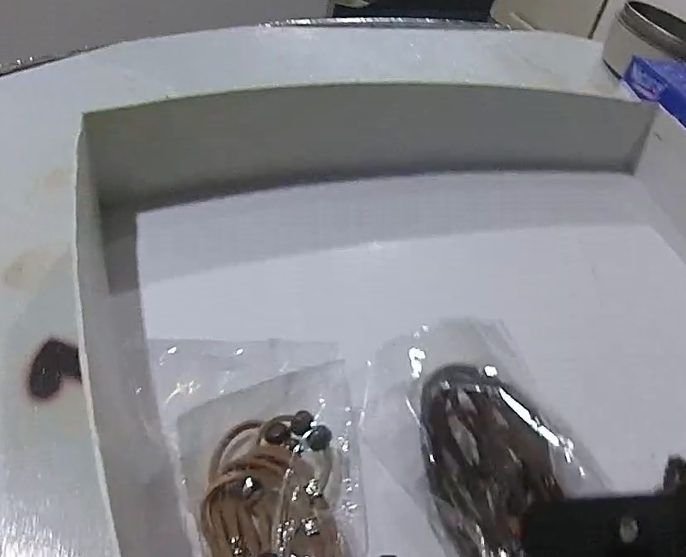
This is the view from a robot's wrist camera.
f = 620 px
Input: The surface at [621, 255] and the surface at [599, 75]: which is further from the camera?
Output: surface at [599, 75]
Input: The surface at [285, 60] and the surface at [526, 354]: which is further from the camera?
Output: surface at [285, 60]
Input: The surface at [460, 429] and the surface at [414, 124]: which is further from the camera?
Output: surface at [414, 124]
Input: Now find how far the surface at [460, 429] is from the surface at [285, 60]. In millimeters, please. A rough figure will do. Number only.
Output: 274
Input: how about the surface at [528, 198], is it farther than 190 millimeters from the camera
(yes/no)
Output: yes
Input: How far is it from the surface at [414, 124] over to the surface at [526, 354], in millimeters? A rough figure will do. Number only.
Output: 123
